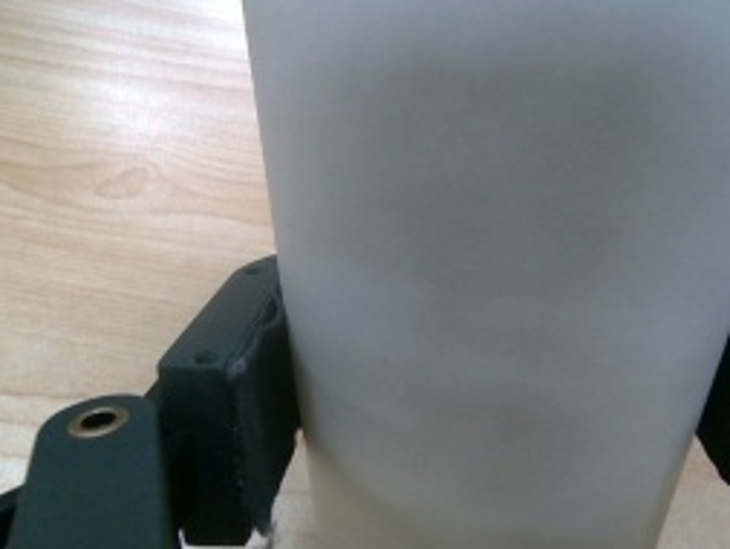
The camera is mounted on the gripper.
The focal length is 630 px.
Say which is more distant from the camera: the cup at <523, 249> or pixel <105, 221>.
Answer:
pixel <105, 221>
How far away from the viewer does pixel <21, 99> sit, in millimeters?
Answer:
approximately 214 mm
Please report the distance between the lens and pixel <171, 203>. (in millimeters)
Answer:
approximately 180 mm
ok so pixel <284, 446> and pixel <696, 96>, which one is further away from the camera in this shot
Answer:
pixel <284, 446>
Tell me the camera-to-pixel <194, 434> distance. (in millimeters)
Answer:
approximately 71 mm
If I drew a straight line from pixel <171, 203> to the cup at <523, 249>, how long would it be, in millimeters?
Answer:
approximately 144 mm
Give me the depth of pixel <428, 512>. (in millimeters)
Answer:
approximately 73 mm
